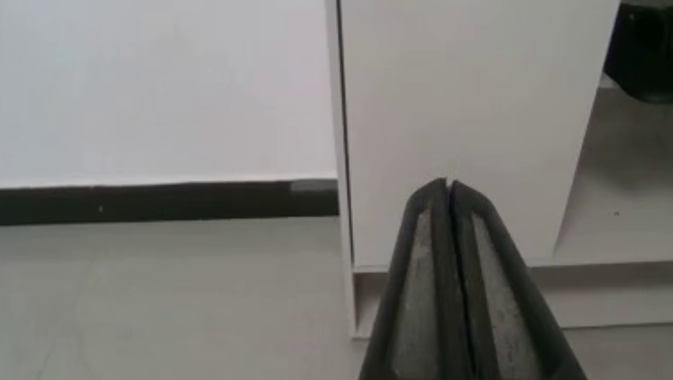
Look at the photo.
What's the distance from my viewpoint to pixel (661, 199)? 81.5 cm
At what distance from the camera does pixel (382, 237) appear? 70.1 cm
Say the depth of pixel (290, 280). 92.9 cm
